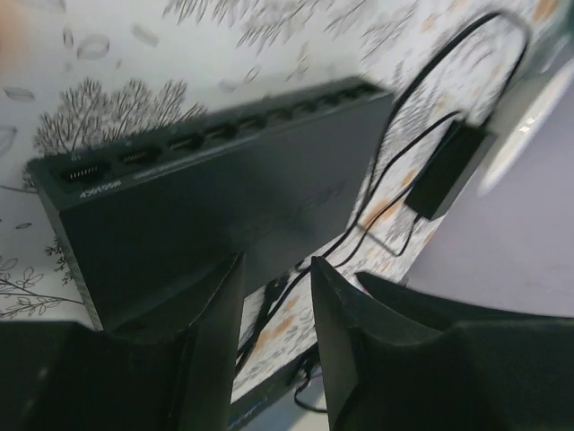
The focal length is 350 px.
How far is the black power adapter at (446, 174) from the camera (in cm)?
35.3
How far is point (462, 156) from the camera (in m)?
0.352
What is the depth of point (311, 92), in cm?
16.4
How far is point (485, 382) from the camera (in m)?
0.030
